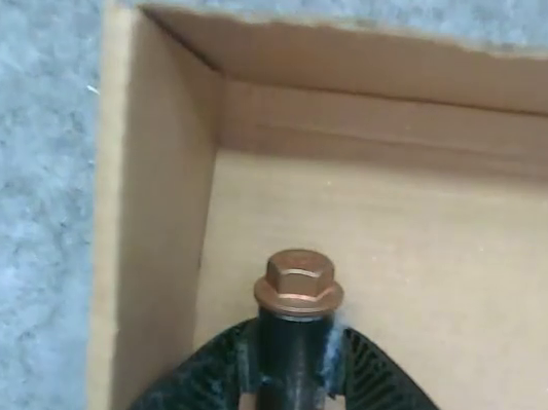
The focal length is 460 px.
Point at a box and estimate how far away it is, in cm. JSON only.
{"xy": [153, 206], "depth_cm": 8.9}
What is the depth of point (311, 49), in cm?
8.7
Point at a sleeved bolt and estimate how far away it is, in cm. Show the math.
Position in the image: (298, 283)
Edges: (255, 283), (338, 283)
Size in pixels = 338 - 255 = 83 px
Physical size ≈ 2.0 cm
Depth = focal length · physical size / size in pixels = 460 · 2.0 / 83 = 11.1 cm
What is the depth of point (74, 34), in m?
0.122
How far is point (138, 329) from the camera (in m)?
0.090
